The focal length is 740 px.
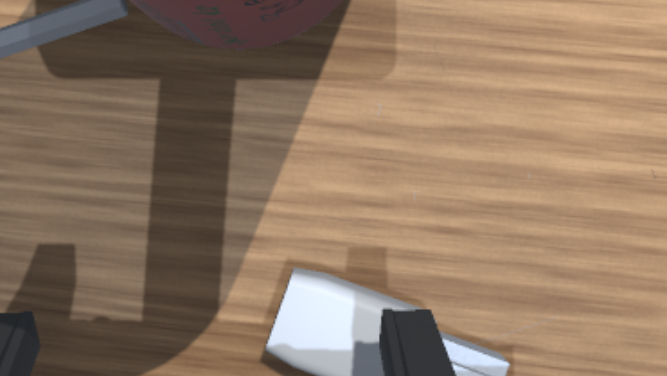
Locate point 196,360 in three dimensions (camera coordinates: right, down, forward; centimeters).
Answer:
(-2.8, 3.5, 14.9)

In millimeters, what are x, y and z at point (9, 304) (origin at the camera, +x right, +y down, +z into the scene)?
(-66, 24, 147)

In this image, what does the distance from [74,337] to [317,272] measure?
0.169 ft

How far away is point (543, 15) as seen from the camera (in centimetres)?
14.7

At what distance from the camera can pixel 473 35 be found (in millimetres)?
147

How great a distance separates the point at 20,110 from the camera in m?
0.15

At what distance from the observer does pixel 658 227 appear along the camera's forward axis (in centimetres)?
14.9

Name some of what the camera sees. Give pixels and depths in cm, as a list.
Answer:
- plug [347, 340]: 13.7 cm

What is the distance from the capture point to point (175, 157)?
147 millimetres

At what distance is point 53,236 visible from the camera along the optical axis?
0.482 ft

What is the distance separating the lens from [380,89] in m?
0.15

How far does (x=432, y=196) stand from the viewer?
0.486ft
